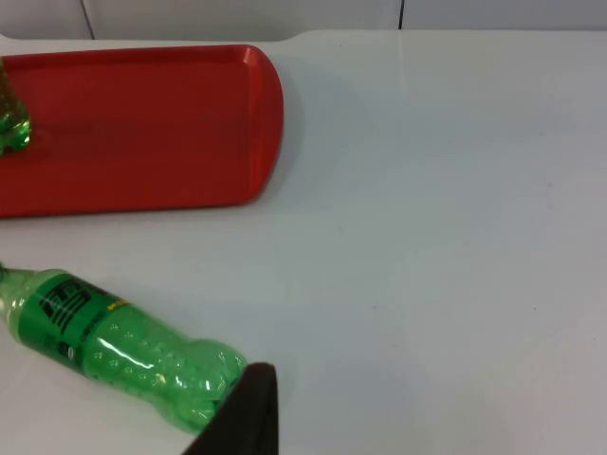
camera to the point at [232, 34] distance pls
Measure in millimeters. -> 752
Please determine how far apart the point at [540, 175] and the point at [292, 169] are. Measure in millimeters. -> 236
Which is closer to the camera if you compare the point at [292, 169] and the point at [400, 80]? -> point at [292, 169]
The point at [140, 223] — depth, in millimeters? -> 528
